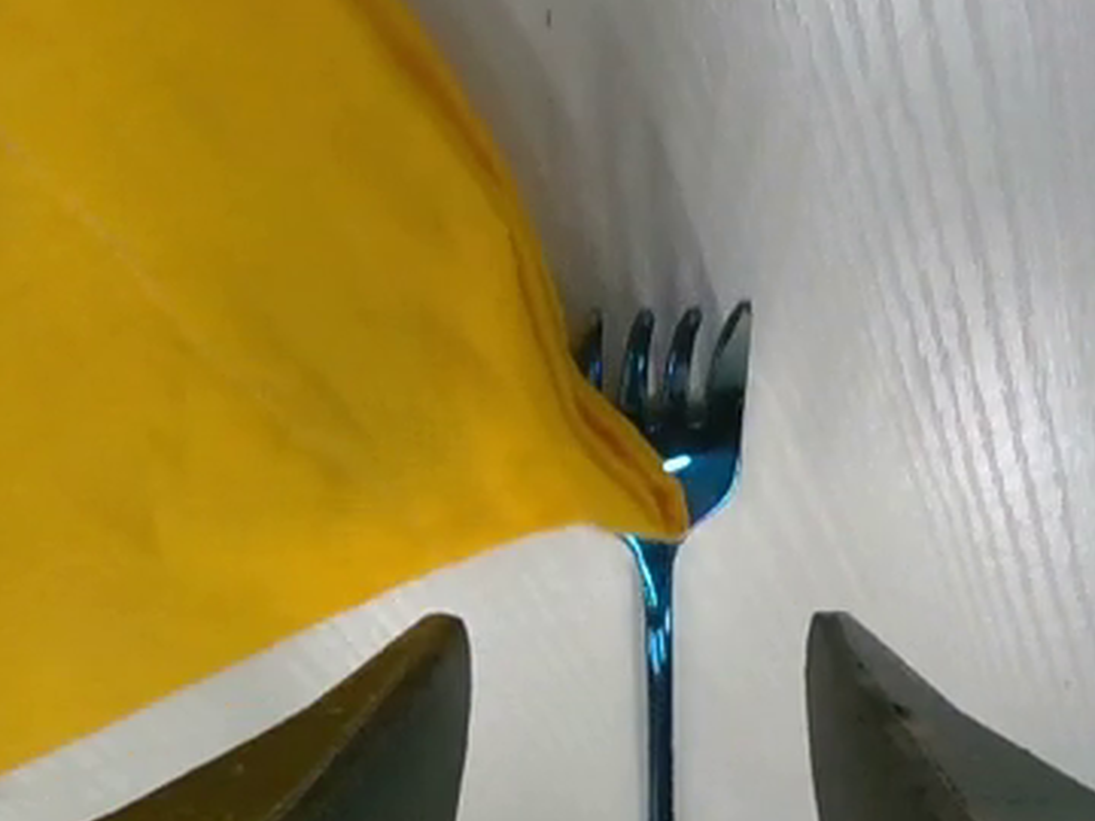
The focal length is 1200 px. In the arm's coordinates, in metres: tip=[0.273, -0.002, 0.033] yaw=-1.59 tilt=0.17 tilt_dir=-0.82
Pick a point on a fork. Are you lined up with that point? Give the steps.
Fork: pixel (685, 427)
Going straight down, the gripper lands at: (619, 533)
Offset right in the image ≈ 0.010 m
Offset up in the image ≈ 0.014 m
Image right, in the arm's axes = (cos(yaw), sin(yaw)) = (cos(-1.59), sin(-1.59)) = (-0.019, -1.000)
Image up, in the arm's axes = (-sin(yaw), cos(yaw)) = (1.000, -0.019)
Move = offset right × image right + offset up × image up = 0.010 × (-0.019, -1.000) + 0.014 × (1.000, -0.019) = (0.014, -0.010) m
Goal = tip + move = (0.273, -0.002) + (0.014, -0.010) = (0.287, -0.012) m
Length of the move = √(0.014² + (-0.010)²) = 0.017 m
Lined up (within 0.02 m)? 0.017 < 0.02, so yes
